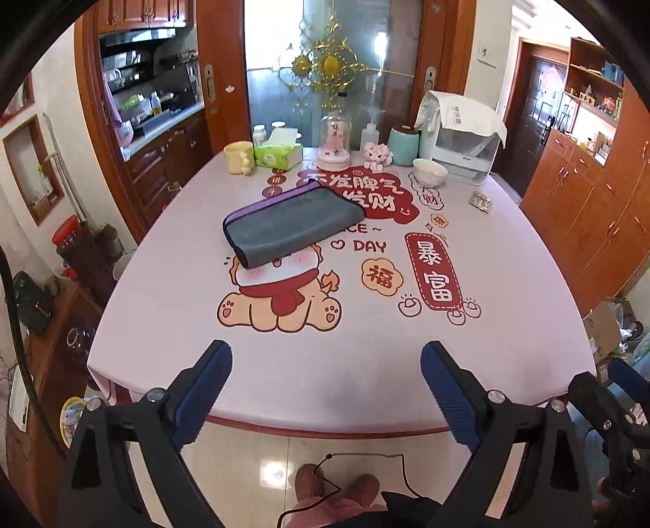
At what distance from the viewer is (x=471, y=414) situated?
0.06 meters

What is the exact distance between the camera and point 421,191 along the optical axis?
0.69 meters

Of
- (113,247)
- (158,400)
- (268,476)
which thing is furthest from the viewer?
(113,247)

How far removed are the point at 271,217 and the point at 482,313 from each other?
496 millimetres

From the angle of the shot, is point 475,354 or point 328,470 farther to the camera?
point 328,470

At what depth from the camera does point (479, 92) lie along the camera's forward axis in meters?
0.61

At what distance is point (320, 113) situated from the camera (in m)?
0.80

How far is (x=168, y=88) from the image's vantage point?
4.602 ft

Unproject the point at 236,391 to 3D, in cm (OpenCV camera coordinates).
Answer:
(-12.6, 16.9, 32.0)

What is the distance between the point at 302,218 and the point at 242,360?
33.1 cm

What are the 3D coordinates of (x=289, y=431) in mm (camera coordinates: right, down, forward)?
(-52, 233, 320)

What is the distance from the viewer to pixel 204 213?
1.919 feet

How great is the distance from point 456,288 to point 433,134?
20.63 inches

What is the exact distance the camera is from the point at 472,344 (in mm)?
374

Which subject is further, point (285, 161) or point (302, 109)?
point (302, 109)

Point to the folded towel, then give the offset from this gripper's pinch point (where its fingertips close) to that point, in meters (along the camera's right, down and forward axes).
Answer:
(291, 227), offset (-0.069, -0.138, 0.397)

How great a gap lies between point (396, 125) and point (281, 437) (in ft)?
4.32

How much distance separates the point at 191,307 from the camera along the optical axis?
406mm
